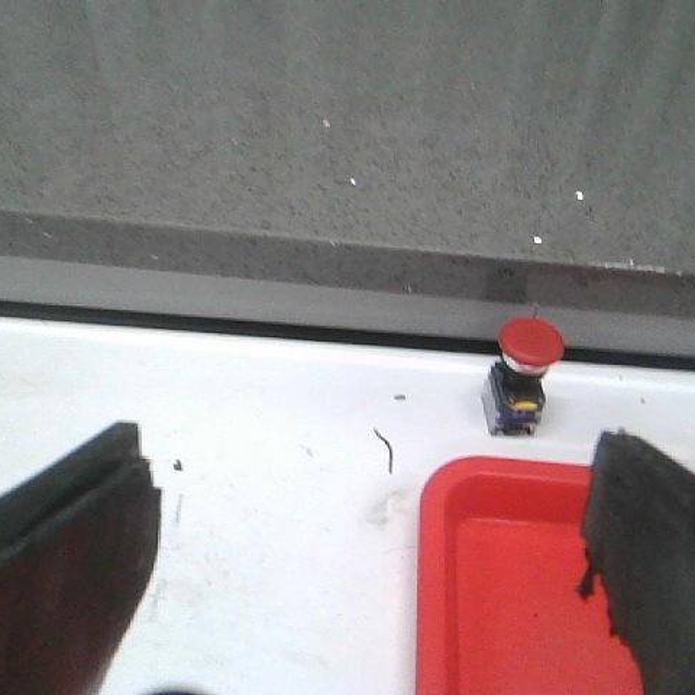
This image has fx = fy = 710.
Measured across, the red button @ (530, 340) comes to 3.7 cm.
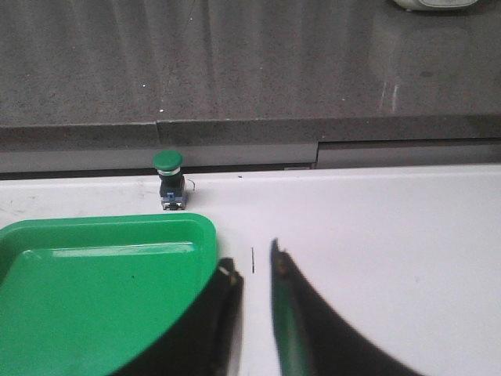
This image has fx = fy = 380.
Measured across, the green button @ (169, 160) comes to 3.6 cm.
